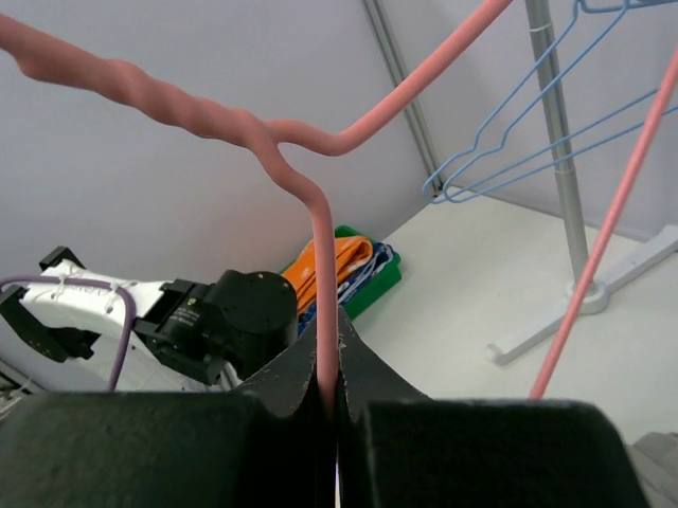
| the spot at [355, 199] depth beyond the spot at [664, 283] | 41.4 centimeters |
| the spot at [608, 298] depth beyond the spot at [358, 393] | 55.6 centimeters |
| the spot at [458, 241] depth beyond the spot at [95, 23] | 22.1 centimeters |
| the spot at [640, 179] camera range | 65.2 centimeters |
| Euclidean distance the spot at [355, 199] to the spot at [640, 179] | 58.0 centimeters |
